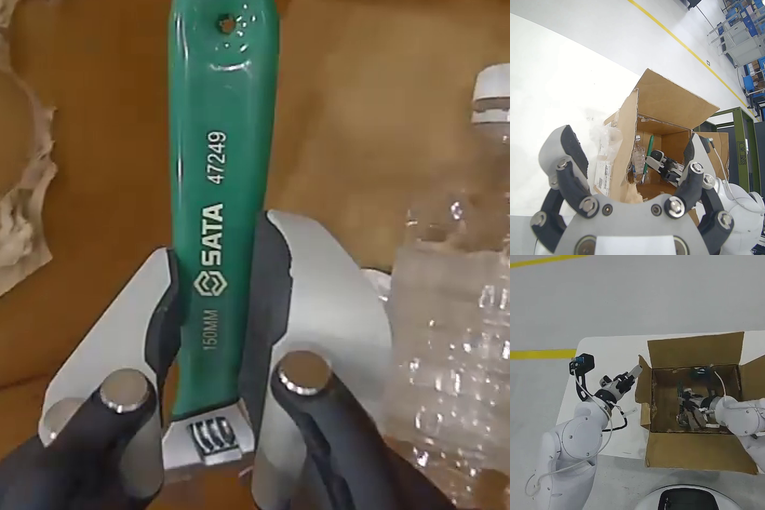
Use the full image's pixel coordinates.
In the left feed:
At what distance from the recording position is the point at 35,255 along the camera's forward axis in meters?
0.203

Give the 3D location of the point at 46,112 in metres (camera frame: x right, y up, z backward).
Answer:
(-0.076, 0.052, -0.184)

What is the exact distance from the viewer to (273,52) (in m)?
0.103

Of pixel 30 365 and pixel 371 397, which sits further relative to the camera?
pixel 30 365

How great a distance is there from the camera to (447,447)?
0.185 meters

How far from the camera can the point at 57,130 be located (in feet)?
0.624

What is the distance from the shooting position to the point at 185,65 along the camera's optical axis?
10.0cm

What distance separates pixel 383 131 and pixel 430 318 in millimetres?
95

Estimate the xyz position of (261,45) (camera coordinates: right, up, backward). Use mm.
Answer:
(1, 41, -101)

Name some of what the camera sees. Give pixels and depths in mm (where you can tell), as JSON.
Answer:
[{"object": "green-handled adjustable wrench", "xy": [222, 138], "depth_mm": 107}, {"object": "clear plastic bottle", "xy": [500, 315]}]

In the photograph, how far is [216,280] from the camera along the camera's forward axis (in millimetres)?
126

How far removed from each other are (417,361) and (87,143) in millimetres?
151

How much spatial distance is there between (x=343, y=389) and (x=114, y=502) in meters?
0.039

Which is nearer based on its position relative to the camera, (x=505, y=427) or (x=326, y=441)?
(x=326, y=441)

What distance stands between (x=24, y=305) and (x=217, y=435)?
0.388 feet

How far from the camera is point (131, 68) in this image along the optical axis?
202 mm

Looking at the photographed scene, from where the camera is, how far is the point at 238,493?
0.215 m

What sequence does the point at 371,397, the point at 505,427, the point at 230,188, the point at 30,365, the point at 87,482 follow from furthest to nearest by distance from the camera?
1. the point at 30,365
2. the point at 505,427
3. the point at 230,188
4. the point at 371,397
5. the point at 87,482
